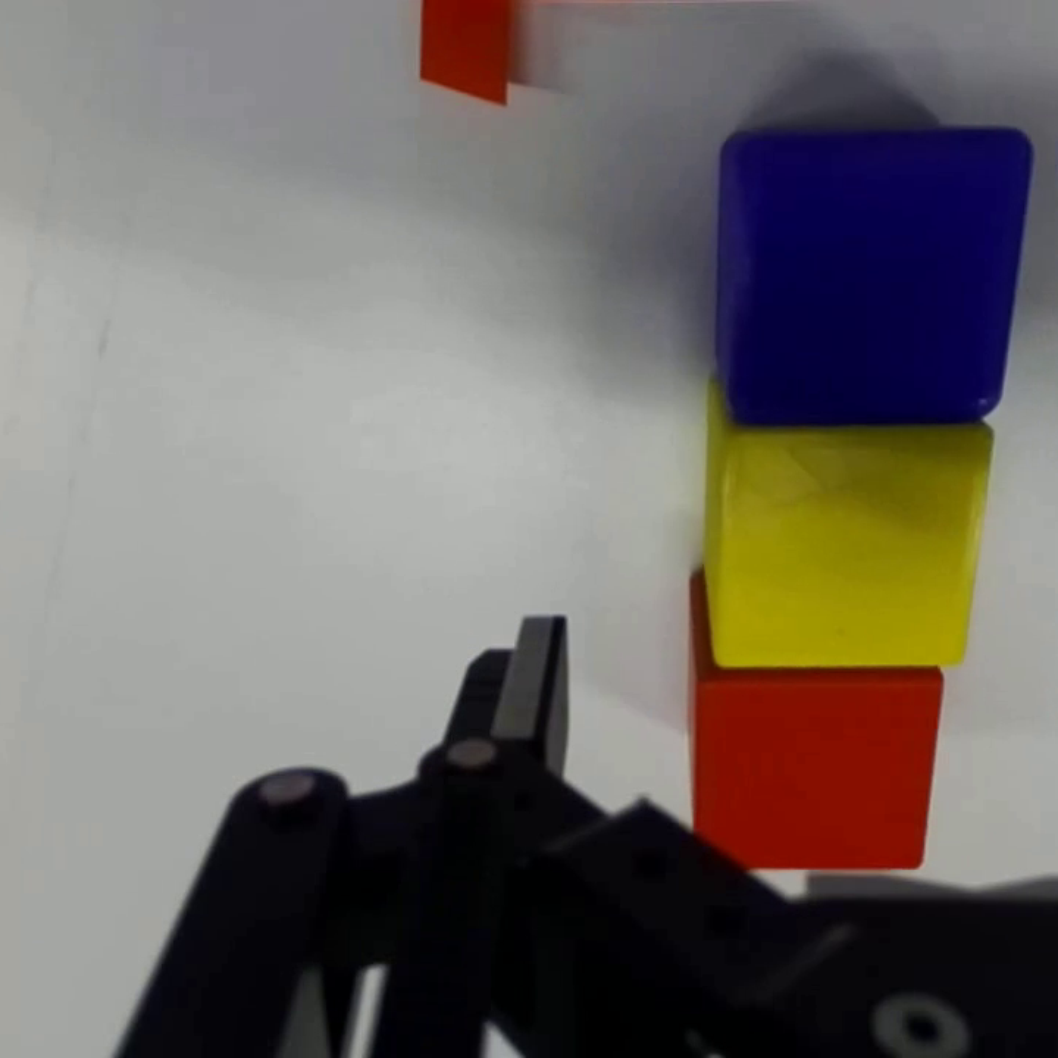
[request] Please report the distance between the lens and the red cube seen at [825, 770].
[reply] That's 20.9 centimetres.
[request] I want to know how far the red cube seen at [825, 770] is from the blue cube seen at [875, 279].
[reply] Roughly 10.0 centimetres in a straight line.
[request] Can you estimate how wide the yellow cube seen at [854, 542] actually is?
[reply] I'd estimate 5.2 centimetres.
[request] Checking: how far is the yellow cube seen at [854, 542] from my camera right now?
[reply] Somewhere near 19.0 centimetres.
